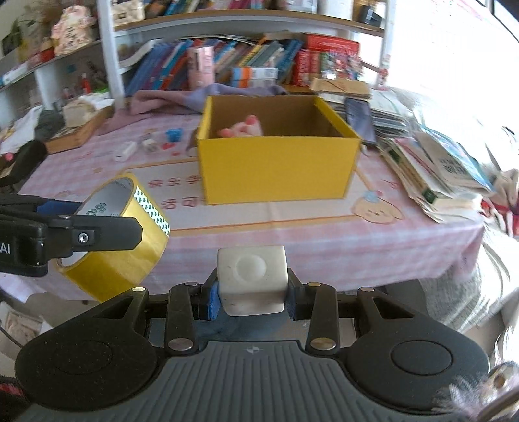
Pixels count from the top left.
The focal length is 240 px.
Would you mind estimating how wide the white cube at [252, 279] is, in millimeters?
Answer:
Just about 35 millimeters.
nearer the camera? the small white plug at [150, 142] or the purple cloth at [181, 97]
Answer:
Looks like the small white plug.
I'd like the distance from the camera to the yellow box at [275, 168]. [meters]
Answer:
The camera is 0.353 meters from the yellow box at [275, 168].
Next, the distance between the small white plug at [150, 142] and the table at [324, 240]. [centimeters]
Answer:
Approximately 43.3 centimeters.
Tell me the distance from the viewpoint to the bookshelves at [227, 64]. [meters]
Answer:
I'd say 0.736 meters.
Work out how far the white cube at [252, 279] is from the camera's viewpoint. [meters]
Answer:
Somewhere near 0.118 meters.
